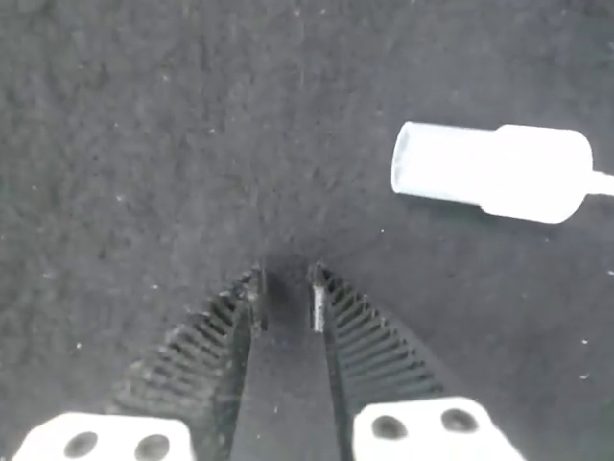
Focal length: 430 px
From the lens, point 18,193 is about 4.8 inches away.
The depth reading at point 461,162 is 4.3 inches.
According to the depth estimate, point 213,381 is 3.3 inches from the camera.
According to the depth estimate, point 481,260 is 4.9 inches from the camera.
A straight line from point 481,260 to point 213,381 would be 3.3 inches long.
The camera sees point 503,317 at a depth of 5.1 inches.
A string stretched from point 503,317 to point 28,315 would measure 5.4 inches.
